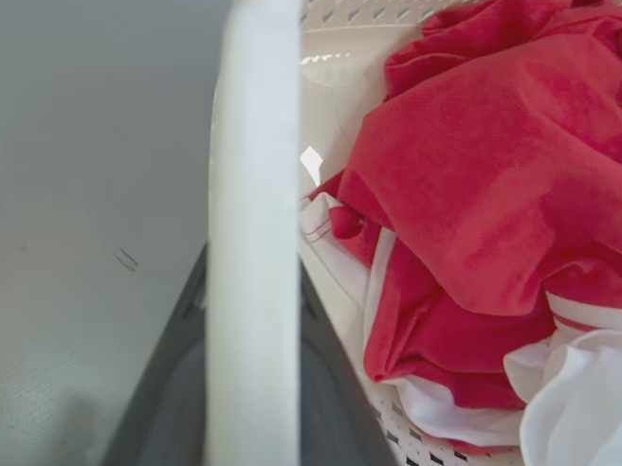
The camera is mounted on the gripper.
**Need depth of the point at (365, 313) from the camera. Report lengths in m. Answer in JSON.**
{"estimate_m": 0.198}

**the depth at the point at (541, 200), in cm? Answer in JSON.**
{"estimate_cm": 16.6}

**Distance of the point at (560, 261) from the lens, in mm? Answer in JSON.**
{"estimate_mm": 180}

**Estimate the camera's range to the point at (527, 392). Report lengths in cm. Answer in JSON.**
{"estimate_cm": 18.3}

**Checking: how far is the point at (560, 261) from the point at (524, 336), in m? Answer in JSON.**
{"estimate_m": 0.033}

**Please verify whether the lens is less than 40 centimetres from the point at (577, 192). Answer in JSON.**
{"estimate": true}

